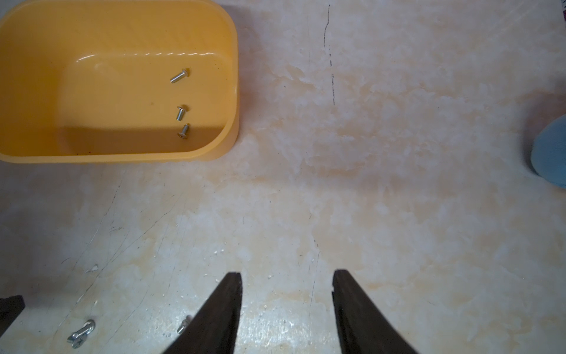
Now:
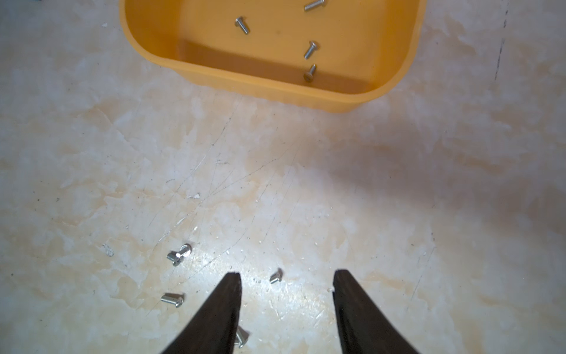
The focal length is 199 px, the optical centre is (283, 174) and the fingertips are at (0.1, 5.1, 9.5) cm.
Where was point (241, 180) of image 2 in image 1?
[137, 240]
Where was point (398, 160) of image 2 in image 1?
[274, 186]
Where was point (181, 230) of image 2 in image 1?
[82, 307]
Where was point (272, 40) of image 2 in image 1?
[148, 111]
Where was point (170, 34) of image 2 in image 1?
[49, 126]
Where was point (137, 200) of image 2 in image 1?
[31, 290]
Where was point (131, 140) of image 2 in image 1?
[19, 231]
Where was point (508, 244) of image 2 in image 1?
[376, 232]
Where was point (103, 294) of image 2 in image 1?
out of view
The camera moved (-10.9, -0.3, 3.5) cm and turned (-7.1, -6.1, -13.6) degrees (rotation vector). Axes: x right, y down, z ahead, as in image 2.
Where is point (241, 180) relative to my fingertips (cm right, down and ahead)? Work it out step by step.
Match in image 1: (137, 240)
Lens distortion: small
With the camera's turn undone = (137, 240) rotated by (7.1, 6.1, 13.6) degrees = (162, 180)
Shift in x = 162 - 241 = -79 px
Pixels from centre = 162 - 283 = -121 px
Depth = (focal length * move right - pixels from centre * move ahead) / shift = (199 * (-10.9) - (-121) * 3.5) / (-79) = (-2169.1 - (-423.5)) / (-79) = -1745.6 / (-79) = 22.1 cm
Right of the camera = (x - centre x) * depth / focal length = (241 - 283) * 22.1 / 199 = -4.7 cm
Down from the camera = (y - centre y) * depth / focal length = (180 - 174) * 22.1 / 199 = 0.7 cm
From the fingertips = (right, down, depth) - fingertips = (-4.7, 0.7, 22.1) - (0.1, 5.1, 9.5) = (-4.8, -4.4, 12.6) cm
Would the fingertips close on that exact spot? no
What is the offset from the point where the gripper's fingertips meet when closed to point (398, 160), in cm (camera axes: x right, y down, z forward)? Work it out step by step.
Match in image 1: (274, 186)
Lens distortion: small
With the camera's turn undone = (274, 186) rotated by (7.1, 6.1, 13.6) degrees = (295, 162)
Shift in x = 295 - 398 = -103 px
Pixels from centre = 295 - 283 = 12 px
Depth = (focal length * move right - pixels from centre * move ahead) / shift = (199 * (-10.9) - 12 * 3.5) / (-103) = (-2169.1 - 42) / (-103) = -2211.1 / (-103) = 21.5 cm
Right of the camera ≈ 12.3 cm
Down from the camera ≈ -1.4 cm
From the fingertips = (right, down, depth) - fingertips = (12.3, -1.4, 21.5) - (0.1, 5.1, 9.5) = (12.2, -6.5, 12.0) cm
Would the fingertips close on that exact spot? no
